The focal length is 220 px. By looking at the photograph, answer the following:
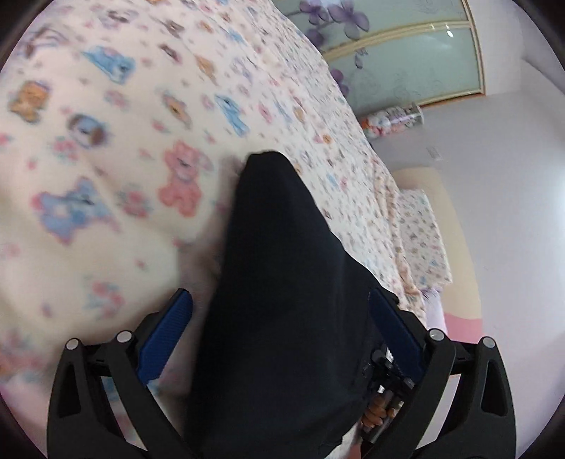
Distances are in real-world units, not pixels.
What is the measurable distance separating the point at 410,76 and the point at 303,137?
7.118ft

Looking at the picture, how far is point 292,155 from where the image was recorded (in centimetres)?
26.0

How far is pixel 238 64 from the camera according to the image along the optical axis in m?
0.199

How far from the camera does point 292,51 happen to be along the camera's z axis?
536mm

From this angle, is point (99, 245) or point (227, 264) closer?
point (99, 245)

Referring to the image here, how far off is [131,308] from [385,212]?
1144 mm

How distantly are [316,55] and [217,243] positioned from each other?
1101 mm

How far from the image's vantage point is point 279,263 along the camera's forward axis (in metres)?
0.126

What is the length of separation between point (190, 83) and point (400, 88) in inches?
92.57

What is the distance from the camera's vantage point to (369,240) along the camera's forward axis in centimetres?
58.3

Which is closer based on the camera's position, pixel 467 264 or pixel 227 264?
pixel 227 264

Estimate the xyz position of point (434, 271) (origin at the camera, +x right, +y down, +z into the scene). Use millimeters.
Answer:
(848, 231, 980)

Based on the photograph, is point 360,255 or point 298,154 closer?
point 298,154

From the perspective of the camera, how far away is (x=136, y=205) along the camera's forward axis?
3.46 inches

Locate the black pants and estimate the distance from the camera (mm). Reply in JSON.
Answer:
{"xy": [282, 265], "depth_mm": 126}

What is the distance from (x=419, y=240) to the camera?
1.087 metres

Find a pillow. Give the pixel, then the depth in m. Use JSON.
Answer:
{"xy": [420, 230], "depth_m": 1.114}

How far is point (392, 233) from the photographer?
1.050 metres

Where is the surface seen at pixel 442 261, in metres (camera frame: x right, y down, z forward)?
(0.927, 0.177, 0.992)
